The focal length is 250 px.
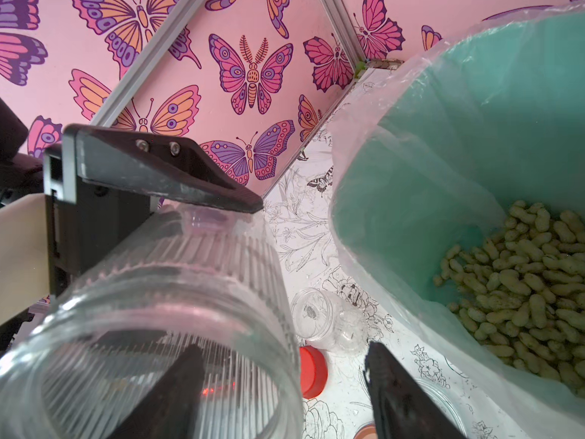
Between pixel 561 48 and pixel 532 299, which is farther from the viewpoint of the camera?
pixel 532 299

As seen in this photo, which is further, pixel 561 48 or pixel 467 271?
pixel 467 271

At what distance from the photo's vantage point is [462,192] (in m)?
0.281

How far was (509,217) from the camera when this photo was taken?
0.336 m

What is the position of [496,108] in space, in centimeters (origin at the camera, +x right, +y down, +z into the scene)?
(18.6, -9.5, 23.8)

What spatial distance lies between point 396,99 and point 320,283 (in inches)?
13.73

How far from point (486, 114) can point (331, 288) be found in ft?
1.102

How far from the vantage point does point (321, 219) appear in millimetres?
563

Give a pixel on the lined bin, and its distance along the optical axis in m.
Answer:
(476,130), 0.258 m

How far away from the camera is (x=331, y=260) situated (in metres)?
0.505

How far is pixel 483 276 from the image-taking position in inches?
13.33

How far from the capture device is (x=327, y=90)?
0.754 metres

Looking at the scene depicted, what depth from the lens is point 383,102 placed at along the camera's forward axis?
230 mm

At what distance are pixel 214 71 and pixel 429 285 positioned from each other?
1.955 feet

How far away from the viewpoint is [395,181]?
0.236m

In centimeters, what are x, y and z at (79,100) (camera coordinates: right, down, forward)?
(-42.5, -22.0, 48.7)

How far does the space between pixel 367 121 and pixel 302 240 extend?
1.195 feet

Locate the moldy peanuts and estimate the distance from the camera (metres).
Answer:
(547, 290), 0.285 metres
